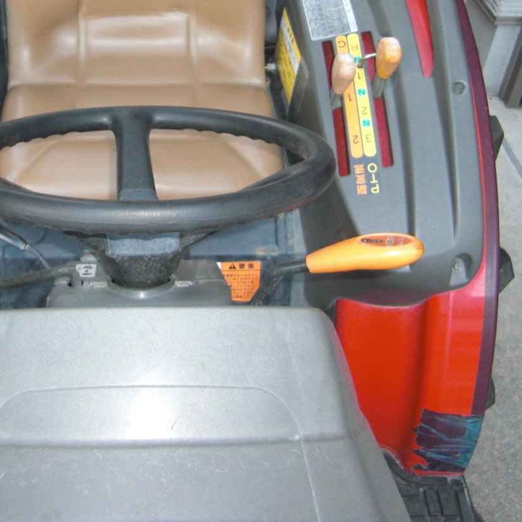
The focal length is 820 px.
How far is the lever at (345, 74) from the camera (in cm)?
123.2
